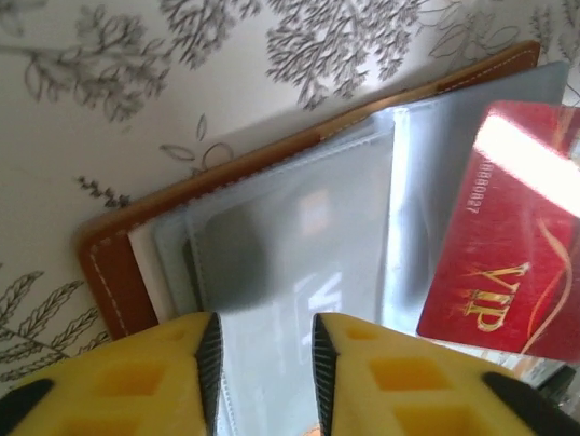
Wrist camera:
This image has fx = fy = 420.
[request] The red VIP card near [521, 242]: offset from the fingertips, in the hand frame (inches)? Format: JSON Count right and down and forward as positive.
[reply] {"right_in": 2.7, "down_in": -0.2, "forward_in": 1.0}
